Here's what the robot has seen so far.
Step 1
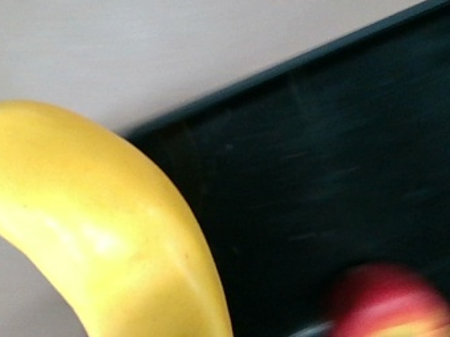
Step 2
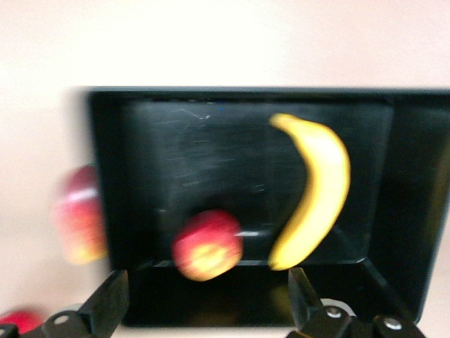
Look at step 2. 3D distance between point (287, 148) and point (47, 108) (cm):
28
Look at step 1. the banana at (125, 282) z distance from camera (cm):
12
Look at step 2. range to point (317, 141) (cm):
29
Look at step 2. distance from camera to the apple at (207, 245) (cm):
29
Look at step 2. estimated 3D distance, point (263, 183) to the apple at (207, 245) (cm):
10
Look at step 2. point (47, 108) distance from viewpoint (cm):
31
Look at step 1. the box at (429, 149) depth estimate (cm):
33
